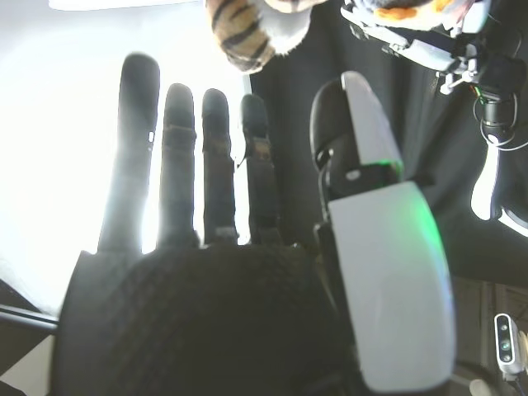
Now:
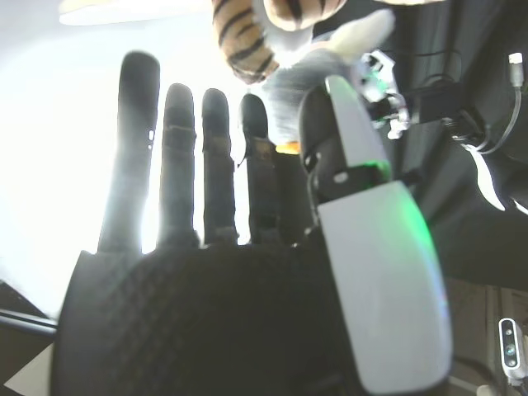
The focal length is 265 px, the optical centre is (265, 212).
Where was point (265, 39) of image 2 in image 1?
[260, 22]
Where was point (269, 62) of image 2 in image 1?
[264, 47]
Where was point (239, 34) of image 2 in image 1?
[233, 16]
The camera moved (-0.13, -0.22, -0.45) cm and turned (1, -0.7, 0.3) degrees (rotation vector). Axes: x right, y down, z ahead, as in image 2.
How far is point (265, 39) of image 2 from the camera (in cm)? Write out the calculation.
Match in image 1: (260, 22)
Lens distortion: too large to triangulate
Depth: about 12.1 cm
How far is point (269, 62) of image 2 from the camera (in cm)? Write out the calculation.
Match in image 1: (264, 47)
Lens distortion: small
Without the rotation = (264, 47) rotated by (-1, 0.7, -0.3) degrees = (266, 53)
Disparity in y = 53 - 62 = -9 px, too small to triangulate
Depth: about 13.2 cm
